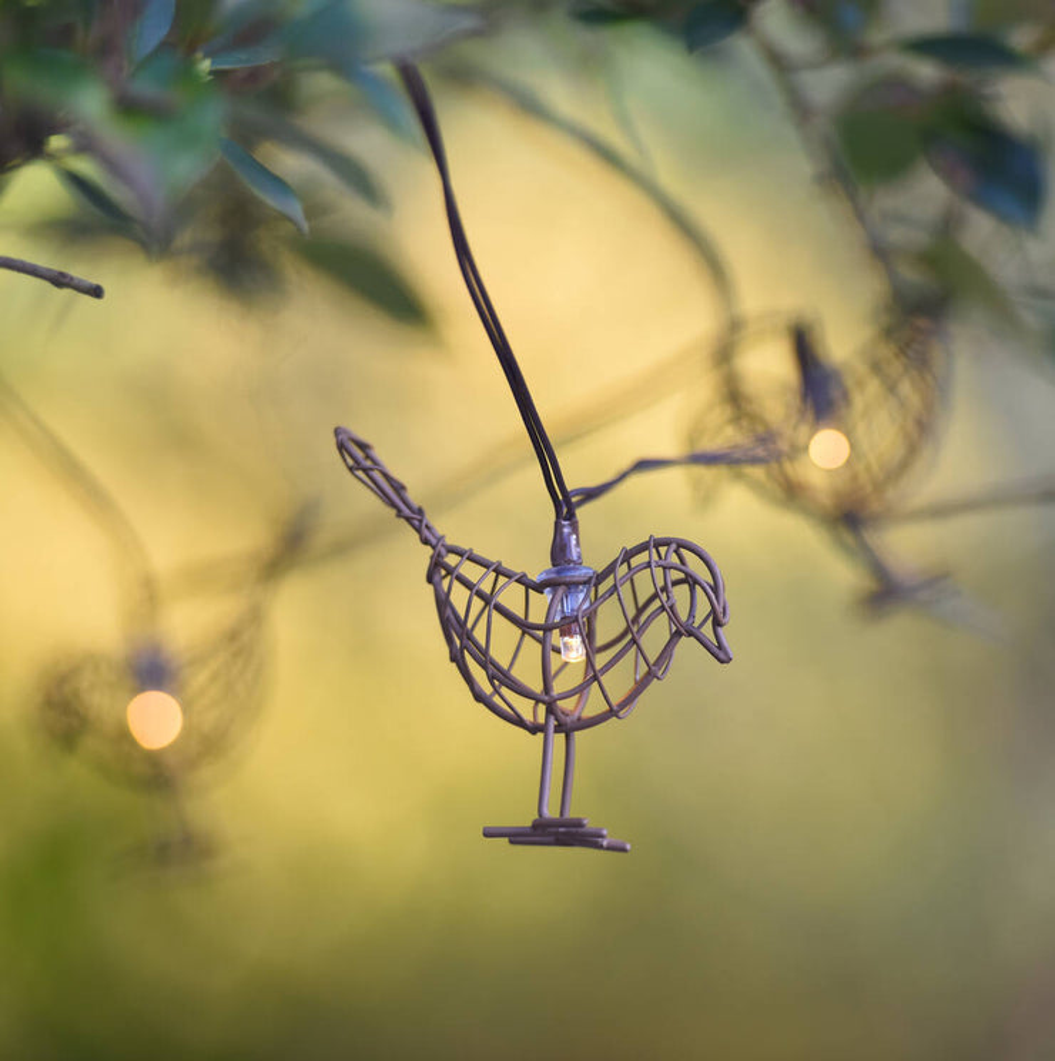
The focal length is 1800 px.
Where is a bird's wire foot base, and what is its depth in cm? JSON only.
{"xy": [556, 834], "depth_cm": 32.6}
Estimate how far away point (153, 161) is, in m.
0.25
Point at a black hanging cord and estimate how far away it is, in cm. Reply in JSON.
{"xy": [482, 298], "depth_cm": 33.8}
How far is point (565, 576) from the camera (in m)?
0.34
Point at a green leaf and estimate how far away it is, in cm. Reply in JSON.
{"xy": [314, 150], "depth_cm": 40.7}
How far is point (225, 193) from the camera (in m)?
0.52
